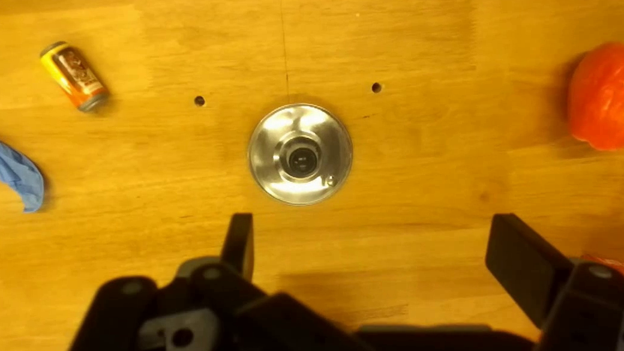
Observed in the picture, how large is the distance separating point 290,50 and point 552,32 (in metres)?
0.230

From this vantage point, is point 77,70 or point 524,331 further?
point 524,331

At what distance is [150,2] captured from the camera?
1.210ft

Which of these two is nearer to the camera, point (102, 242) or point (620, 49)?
point (620, 49)

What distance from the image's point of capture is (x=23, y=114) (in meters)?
0.384

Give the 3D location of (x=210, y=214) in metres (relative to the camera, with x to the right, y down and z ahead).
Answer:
(-0.098, 0.038, 0.420)

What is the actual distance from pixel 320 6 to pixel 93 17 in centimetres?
19.3

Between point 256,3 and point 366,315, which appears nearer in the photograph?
point 256,3

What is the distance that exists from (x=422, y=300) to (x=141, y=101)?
338 mm

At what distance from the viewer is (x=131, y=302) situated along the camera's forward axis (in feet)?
0.324

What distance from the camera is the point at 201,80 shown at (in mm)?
387

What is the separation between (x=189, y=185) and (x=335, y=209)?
5.55 inches

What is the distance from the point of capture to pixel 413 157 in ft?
1.373

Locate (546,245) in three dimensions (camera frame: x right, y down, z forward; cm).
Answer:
(7.0, 2.1, 13.6)

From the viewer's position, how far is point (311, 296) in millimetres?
450

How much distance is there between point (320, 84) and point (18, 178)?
0.285 m

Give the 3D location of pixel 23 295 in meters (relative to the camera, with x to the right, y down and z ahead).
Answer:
(-0.290, 0.121, 0.428)

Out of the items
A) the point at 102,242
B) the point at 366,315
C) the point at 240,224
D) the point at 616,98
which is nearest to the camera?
the point at 240,224

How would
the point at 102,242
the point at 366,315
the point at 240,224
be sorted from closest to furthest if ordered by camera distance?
the point at 240,224 → the point at 102,242 → the point at 366,315

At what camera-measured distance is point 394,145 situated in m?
0.414

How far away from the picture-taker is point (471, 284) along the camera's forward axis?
45.9cm

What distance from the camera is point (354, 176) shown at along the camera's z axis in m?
0.420

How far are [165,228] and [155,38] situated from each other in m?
0.175
